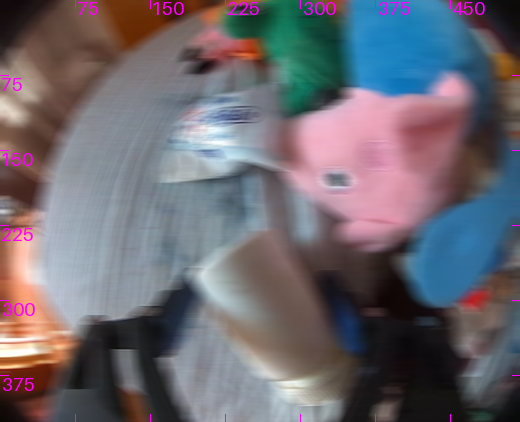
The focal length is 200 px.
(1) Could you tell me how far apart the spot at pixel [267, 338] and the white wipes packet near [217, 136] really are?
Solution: 14.9 cm
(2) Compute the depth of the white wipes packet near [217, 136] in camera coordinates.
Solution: 15.4 cm
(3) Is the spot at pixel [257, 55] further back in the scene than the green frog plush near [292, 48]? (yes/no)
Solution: Yes
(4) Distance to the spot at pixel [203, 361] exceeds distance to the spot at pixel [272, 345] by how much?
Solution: 6.7 cm
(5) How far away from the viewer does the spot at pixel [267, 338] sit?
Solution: 8.5 cm
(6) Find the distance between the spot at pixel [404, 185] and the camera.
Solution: 10.1 cm
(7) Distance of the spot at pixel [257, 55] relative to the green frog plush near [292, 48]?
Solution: 13.4 cm
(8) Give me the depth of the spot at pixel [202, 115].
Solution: 16.0 cm
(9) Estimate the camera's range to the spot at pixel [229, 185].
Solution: 20.1 cm
